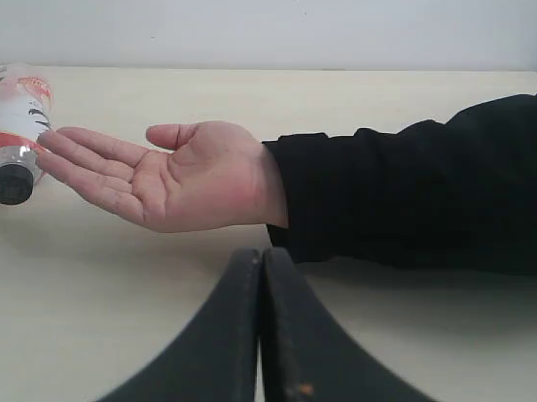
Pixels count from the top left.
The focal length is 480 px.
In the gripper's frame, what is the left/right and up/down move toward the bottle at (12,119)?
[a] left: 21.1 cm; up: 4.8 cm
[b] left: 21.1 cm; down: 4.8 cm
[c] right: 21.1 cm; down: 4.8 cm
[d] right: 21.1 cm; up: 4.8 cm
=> b
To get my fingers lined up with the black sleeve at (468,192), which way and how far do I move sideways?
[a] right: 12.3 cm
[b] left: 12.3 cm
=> a
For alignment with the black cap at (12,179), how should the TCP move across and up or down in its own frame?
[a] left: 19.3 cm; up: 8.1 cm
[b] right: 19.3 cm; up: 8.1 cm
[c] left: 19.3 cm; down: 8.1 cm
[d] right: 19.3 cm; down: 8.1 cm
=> c
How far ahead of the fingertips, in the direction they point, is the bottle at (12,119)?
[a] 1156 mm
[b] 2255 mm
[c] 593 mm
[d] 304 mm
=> d
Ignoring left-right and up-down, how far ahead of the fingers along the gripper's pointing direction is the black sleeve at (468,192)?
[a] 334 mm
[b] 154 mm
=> b
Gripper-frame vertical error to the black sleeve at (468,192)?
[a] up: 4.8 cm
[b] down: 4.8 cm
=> b
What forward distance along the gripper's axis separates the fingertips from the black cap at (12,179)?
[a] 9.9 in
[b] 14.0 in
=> a
